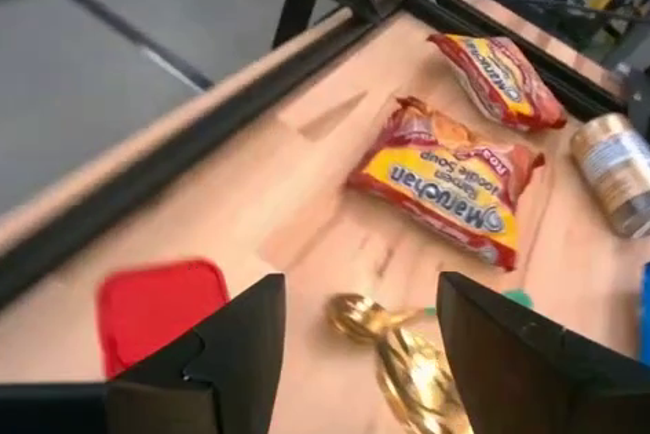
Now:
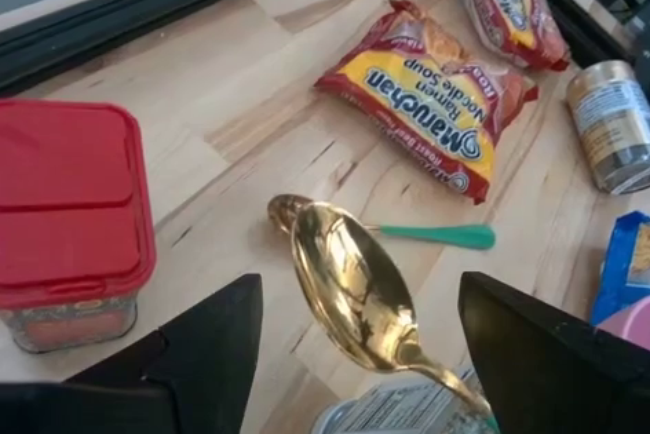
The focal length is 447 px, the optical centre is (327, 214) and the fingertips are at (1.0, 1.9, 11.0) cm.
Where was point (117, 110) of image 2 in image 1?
[204, 263]
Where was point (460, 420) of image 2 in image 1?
out of view
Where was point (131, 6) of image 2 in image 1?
[177, 150]
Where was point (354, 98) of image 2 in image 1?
[380, 193]
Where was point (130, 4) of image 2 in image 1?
[176, 149]
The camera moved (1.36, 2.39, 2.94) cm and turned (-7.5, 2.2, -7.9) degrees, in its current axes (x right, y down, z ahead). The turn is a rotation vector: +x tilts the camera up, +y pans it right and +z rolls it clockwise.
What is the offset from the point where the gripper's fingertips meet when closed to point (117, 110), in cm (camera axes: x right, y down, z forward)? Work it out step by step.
Same point in image 1: (204, 263)
Lens distortion: small
Without the rotation = (204, 263) rotated by (7.5, -2.2, 7.9) degrees = (184, 186)
Disparity in y = 186 - 110 = 76 px
Pixels from centre = 186 - 214 = -28 px
Depth = (focal length * move down - pixels from centre * move ahead) / disparity = (447 * 2.39 - (-28) * 2.94) / 76 = (1068.33 - (-82.32)) / 76 = 1150.65 / 76 = 15.1 cm
Right of the camera = (x - centre x) * depth / focal length = (117 - 327) * 15.1 / 447 = -7.1 cm
Down from the camera = (y - centre y) * depth / focal length = (110 - 214) * 15.1 / 447 = -3.5 cm
From the fingertips = (right, down, depth) - fingertips = (-7.1, -3.5, 15.1) - (1.0, 1.9, 11.0) = (-8.1, -5.4, 4.1) cm
Would the fingertips close on that exact spot? no
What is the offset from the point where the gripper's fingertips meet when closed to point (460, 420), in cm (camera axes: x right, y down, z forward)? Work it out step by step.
Same point in image 1: out of view, so can't triangulate
Depth ~ 13.1 cm
Right of the camera = (x - centre x) * depth / focal length = (460 - 327) * 13.1 / 447 = 3.9 cm
Down from the camera = (y - centre y) * depth / focal length = (420 - 214) * 13.1 / 447 = 6.0 cm
From the fingertips = (right, down, depth) - fingertips = (3.9, 6.0, 13.1) - (1.0, 1.9, 11.0) = (2.9, 4.1, 2.1) cm
Would the fingertips close on that exact spot? no
